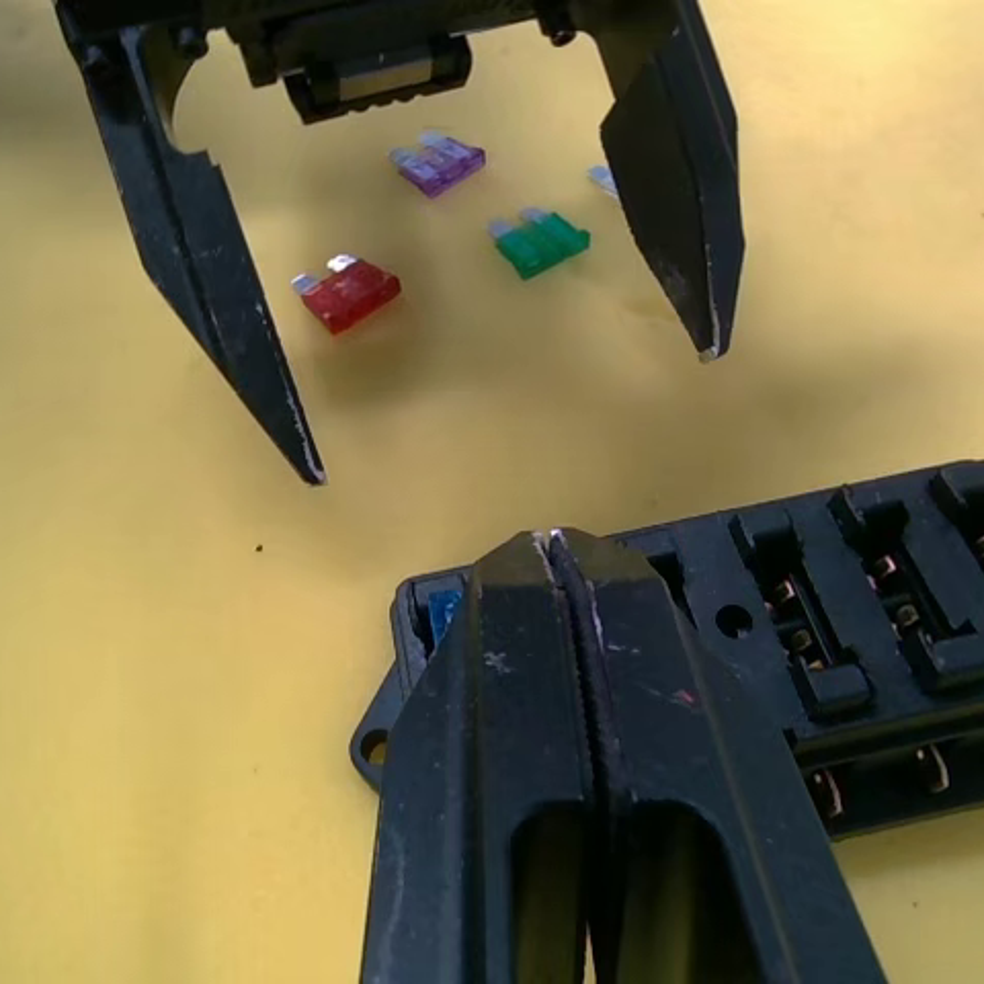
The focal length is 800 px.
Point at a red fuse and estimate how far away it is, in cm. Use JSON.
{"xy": [357, 288], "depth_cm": 17.4}
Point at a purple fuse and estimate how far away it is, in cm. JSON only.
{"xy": [433, 165], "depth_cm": 19.7}
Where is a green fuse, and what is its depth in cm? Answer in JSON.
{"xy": [544, 240], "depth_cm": 18.4}
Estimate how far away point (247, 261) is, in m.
0.121
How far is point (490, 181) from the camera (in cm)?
19.9
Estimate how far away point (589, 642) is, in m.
0.071
